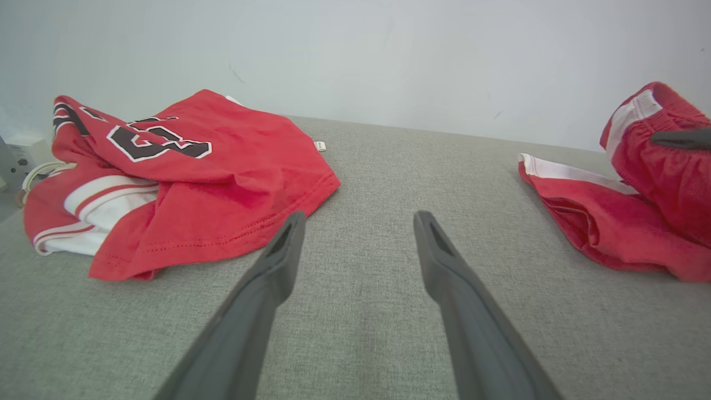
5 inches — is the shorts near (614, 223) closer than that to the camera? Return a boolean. False
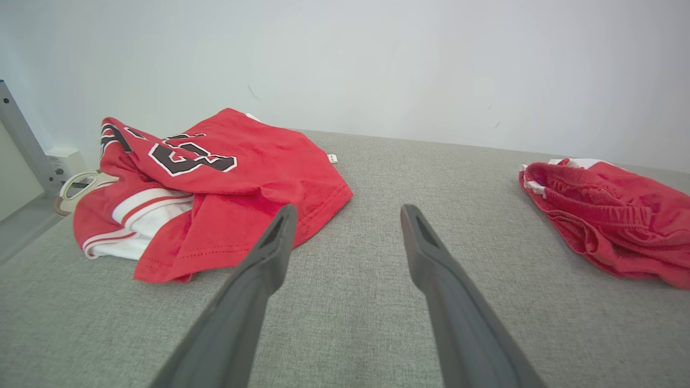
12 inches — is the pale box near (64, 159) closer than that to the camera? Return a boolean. False
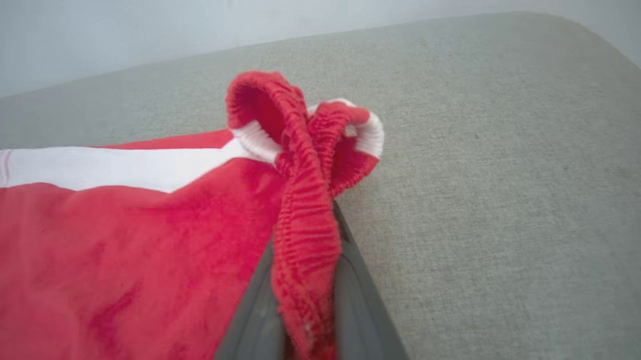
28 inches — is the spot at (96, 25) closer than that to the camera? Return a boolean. True
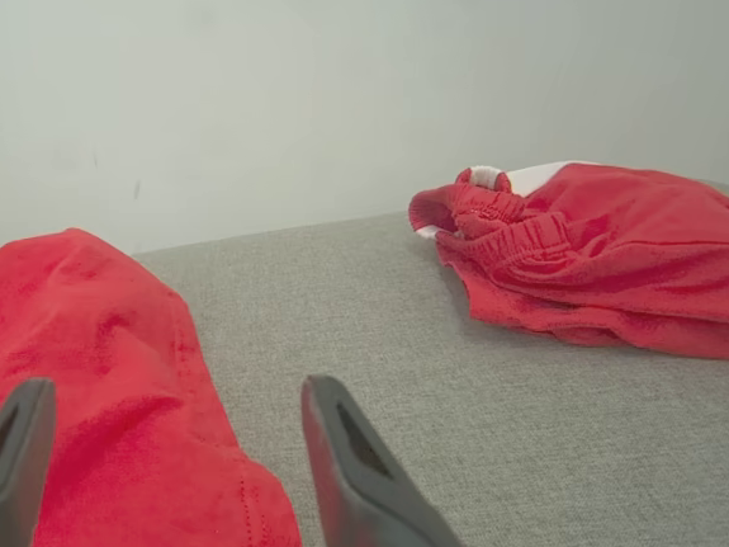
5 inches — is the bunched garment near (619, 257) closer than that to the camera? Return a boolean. False
